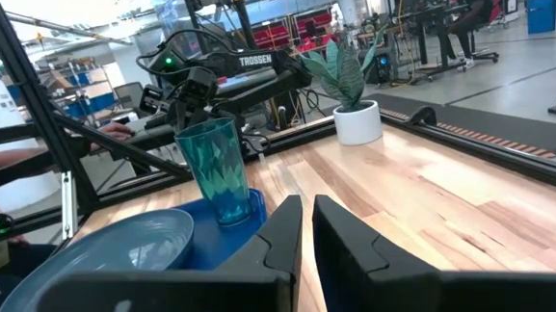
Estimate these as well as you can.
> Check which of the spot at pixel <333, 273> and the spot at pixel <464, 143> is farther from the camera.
The spot at pixel <464, 143>.
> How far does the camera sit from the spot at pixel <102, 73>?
447.5 cm.
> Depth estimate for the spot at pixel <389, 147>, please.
62.4 cm.
